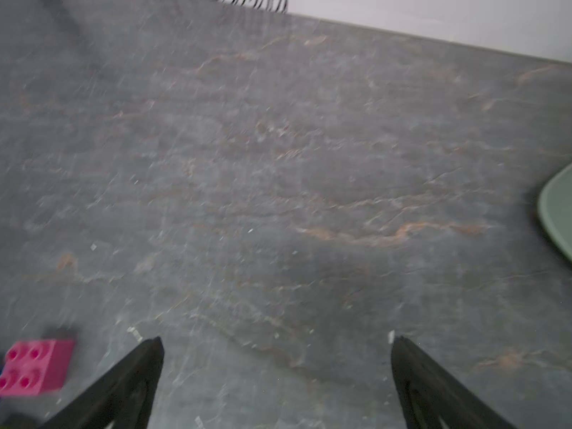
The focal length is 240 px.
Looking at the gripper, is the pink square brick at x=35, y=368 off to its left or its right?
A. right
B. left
B
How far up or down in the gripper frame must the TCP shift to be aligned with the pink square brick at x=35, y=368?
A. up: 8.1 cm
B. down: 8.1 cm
B
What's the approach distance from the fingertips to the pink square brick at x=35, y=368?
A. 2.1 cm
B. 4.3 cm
B
